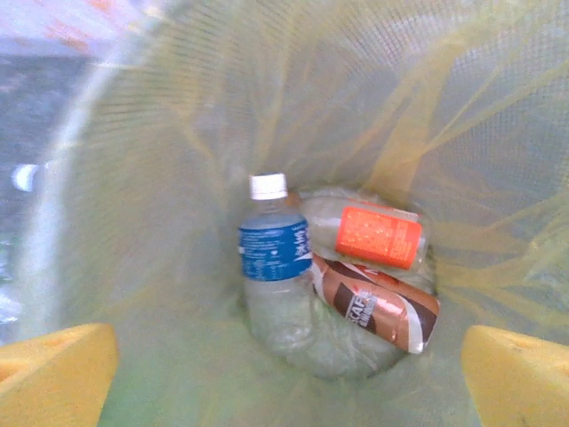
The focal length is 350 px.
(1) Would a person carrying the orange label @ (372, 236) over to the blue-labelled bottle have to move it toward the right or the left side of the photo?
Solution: Left
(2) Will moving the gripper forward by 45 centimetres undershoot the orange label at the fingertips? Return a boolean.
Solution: False
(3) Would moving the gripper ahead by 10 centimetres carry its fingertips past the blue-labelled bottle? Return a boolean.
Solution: False
